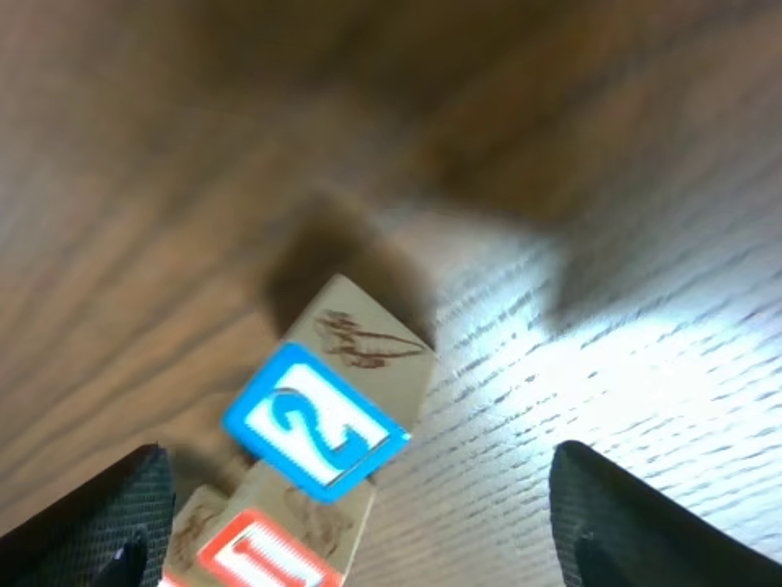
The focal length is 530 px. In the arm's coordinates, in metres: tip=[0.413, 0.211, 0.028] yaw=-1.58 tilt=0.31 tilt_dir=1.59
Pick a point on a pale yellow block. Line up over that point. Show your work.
Pale yellow block: pixel (346, 328)
Where the gripper would land: (366, 453)
Offset right in the picture ≈ -0.009 m
Offset up in the picture ≈ 0.018 m
Picture right, in the arm's axes = (cos(yaw), sin(yaw)) = (cos(-1.58), sin(-1.58)) = (-0.009, -1.000)
Picture up, in the arm's axes = (-sin(yaw), cos(yaw)) = (1.000, -0.009)
Move = offset right × picture right + offset up × picture up = -0.009 × (-0.009, -1.000) + 0.018 × (1.000, -0.009) = (0.018, 0.009) m
Goal = tip + move = (0.413, 0.211) + (0.018, 0.009) = (0.431, 0.220) m
Length of the move = √(0.018² + 0.009²) = 0.02012 m
Lined up to begin with (within 0.02 m)? 0.02012 ≥ 0.02, so no
